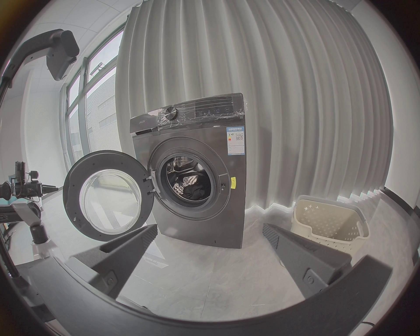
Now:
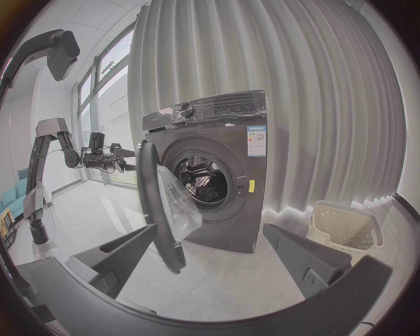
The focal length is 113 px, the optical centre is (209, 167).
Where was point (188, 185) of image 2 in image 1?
[176, 185]
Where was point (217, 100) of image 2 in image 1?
[198, 103]
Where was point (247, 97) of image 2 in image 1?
[226, 100]
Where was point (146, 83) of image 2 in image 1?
[134, 85]
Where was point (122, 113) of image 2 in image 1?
[110, 115]
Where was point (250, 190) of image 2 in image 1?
[232, 187]
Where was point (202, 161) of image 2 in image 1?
[189, 161]
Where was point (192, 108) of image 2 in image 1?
[175, 111]
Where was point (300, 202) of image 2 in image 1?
[285, 198]
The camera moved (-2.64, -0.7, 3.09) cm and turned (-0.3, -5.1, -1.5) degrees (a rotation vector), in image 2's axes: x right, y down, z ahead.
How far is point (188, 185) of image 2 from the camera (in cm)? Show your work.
Same point in image 1: (176, 185)
Lens distortion: small
With the camera's turn undone = (176, 185) rotated by (0.3, 5.1, 1.5) degrees = (186, 183)
Disparity in x = 186 - 188 = -2 px, too small to triangulate
Estimated depth ≈ 62.8 cm
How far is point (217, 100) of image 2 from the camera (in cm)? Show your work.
Same point in image 1: (198, 103)
Lens distortion: too large to triangulate
Estimated depth ≈ 38.0 cm
